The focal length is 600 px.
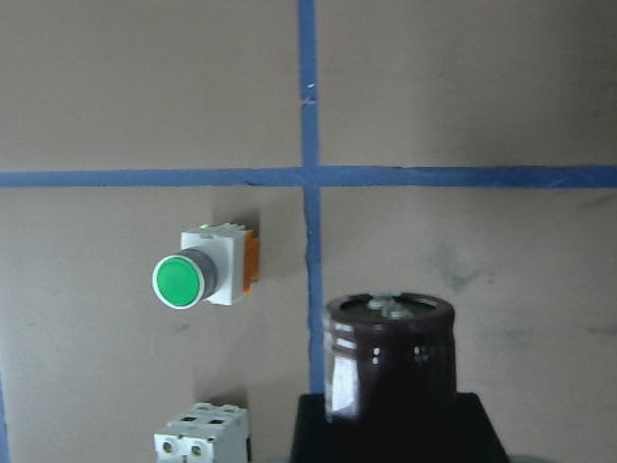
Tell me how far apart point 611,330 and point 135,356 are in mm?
276

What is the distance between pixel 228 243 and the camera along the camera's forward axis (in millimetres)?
312

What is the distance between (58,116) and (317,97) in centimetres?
16.8

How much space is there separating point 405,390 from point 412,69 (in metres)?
0.207

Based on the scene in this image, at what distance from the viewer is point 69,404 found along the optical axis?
16.26 inches

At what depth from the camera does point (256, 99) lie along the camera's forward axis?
1.086 feet

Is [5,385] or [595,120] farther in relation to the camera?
[5,385]

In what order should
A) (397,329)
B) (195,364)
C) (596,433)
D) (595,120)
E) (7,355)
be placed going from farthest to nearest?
(7,355) > (195,364) > (596,433) > (595,120) > (397,329)

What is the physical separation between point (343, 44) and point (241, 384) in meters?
0.204

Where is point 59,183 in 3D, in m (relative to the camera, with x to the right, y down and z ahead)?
(-0.155, -0.030, 0.384)

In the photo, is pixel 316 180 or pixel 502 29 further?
pixel 316 180

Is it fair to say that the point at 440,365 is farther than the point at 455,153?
No

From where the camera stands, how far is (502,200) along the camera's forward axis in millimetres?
296

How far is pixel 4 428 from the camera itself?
0.436 meters

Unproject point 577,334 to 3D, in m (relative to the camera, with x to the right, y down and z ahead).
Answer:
(0.134, 0.051, 0.295)

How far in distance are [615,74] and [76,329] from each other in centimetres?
34.6

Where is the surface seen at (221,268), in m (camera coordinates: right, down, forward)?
(-0.045, 0.019, 0.314)

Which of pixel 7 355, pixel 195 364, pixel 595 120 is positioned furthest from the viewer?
pixel 7 355

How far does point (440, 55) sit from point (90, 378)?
0.297m

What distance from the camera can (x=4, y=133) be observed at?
393mm

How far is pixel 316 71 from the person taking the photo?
1.040ft

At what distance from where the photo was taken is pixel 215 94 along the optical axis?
13.32 inches

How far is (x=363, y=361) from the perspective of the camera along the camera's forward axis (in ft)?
0.437
